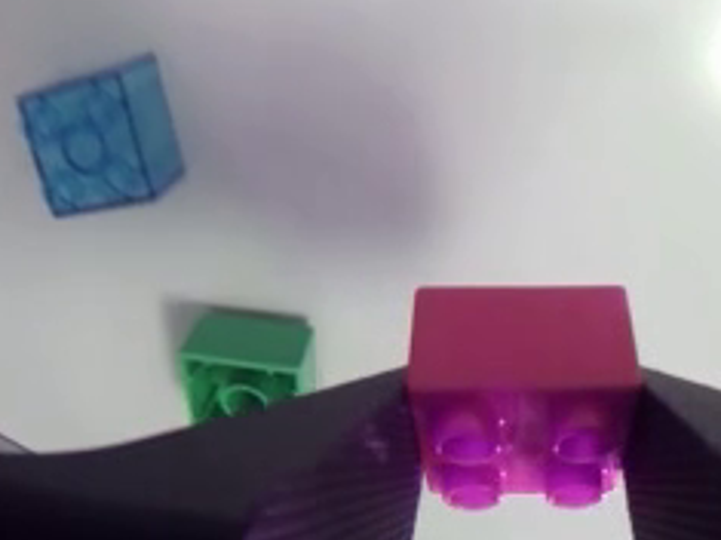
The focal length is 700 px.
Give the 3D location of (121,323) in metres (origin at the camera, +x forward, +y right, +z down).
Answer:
(0.198, -0.071, 0.017)

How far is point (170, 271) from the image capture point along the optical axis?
187 mm

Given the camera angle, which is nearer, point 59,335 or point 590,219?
point 590,219

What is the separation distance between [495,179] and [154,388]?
12.2cm

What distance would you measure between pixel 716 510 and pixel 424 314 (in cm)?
5.5

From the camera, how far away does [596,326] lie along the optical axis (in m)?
0.10

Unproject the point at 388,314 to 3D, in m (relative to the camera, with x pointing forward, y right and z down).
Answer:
(0.183, 0.007, 0.012)

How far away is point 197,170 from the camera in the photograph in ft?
0.56

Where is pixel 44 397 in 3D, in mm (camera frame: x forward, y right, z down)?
(220, -110, 44)

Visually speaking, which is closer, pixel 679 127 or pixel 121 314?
pixel 679 127

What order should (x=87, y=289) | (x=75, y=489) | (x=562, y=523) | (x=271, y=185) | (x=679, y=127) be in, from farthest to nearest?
(x=562, y=523)
(x=87, y=289)
(x=271, y=185)
(x=679, y=127)
(x=75, y=489)

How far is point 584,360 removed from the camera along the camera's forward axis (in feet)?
0.31

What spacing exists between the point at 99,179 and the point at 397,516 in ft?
0.34

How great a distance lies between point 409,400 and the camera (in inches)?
3.91

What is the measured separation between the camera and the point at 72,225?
0.607 feet

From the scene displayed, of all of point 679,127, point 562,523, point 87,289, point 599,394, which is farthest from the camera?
point 562,523

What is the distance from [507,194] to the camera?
162 mm

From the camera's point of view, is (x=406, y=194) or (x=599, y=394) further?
(x=406, y=194)

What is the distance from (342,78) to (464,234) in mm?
48

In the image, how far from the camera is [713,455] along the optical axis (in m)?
0.06

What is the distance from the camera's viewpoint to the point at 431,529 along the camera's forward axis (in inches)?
8.78

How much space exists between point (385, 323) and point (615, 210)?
0.218 feet

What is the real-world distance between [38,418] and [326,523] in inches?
7.73
